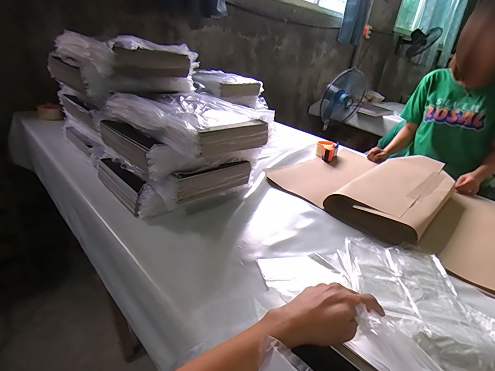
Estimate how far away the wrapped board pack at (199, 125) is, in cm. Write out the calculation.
Endpoints: (106, 100), (266, 143)
Physical size ≈ 48.3 cm
Size in the image = √((266 - 106)² + (143 - 100)²) = 166 px
Focal length ≈ 290 px
Distance = focal length · physical size / size in the image = 290 · 48.3 / 166 = 84.4 cm
